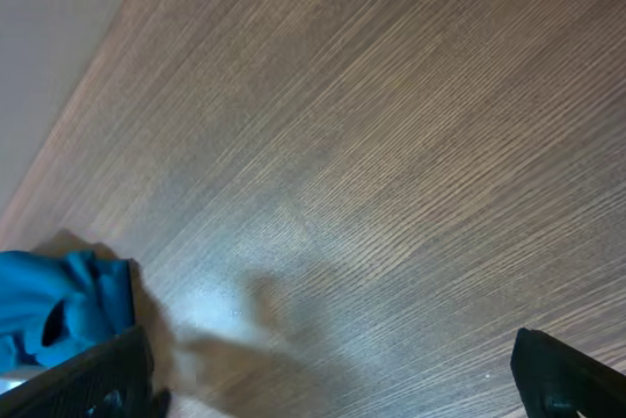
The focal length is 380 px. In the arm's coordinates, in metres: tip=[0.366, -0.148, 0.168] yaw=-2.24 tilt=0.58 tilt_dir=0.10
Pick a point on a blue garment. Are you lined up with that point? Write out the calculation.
Blue garment: at (55, 308)
Where the gripper would land: (449, 252)
Gap right in the image ≈ -0.387 m
Gap up in the image ≈ -0.078 m
Image right, in the arm's axes = (cos(yaw), sin(yaw)) = (cos(-2.24), sin(-2.24)) = (-0.620, -0.784)
Image up, in the arm's axes = (-sin(yaw), cos(yaw)) = (0.784, -0.620)
Move = gap right × image right + gap up × image up = -0.387 × (-0.620, -0.784) + (-0.078) × (0.784, -0.620) = (0.179, 0.352) m
New position = tip + move = (0.366, -0.148) + (0.179, 0.352) = (0.545, 0.204) m
Distance to move = √(0.179² + 0.352²) = 0.395 m
Lined up (within 0.02 m)? 0.395 ≥ 0.02, so no
